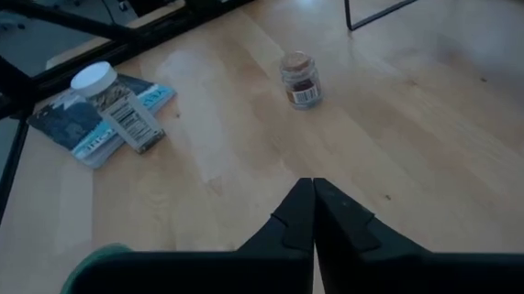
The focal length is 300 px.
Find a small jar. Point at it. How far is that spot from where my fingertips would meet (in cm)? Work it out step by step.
Where the fingertips would meet: pixel (313, 188), depth ≈ 10.9 cm
Small jar: pixel (298, 71), depth ≈ 31.8 cm
Forward = object depth - fingertip depth = 31.8 - 10.9 = 20.9 cm
Right of the fingertips ≈ 0.4 cm
Down from the fingertips ≈ -8.9 cm
Straight-line distance = √(forward² + right² + down²) = √(20.9² + 0.4² + (-8.9)²) = 22.7 cm
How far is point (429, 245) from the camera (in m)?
0.225
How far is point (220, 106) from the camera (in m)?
0.398
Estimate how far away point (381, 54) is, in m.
0.385
